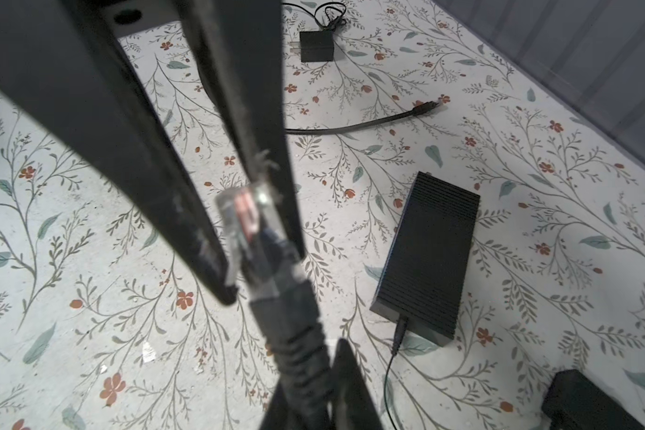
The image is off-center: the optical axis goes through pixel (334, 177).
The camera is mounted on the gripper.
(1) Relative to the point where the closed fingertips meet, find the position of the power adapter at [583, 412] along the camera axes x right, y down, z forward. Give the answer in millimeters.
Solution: (188, 108, 131)
